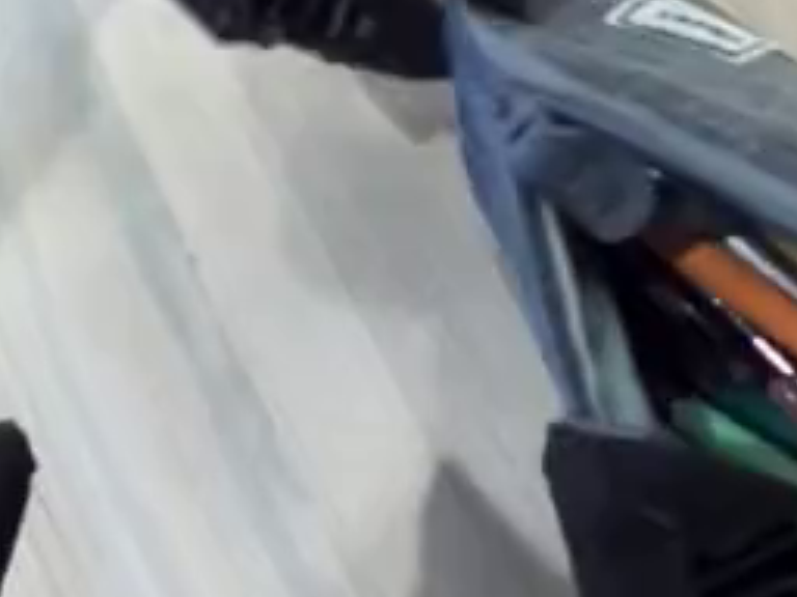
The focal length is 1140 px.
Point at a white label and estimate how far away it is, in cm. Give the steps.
Location: (652, 10)
Endpoints: (620, 1), (774, 49)
Size in pixels = sqrt((774 - 620)^2 + (49 - 1)^2) = 161 px
Actual size ≈ 3.8 cm
Depth = focal length * actual size / size in pixels = 1140 * 3.8 / 161 = 26.9 cm
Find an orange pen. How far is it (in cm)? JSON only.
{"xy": [708, 262], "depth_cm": 26.1}
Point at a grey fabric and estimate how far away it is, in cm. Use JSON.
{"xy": [583, 88], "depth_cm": 23.1}
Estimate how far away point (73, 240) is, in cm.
42.6
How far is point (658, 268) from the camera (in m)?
0.272
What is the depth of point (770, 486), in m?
0.149
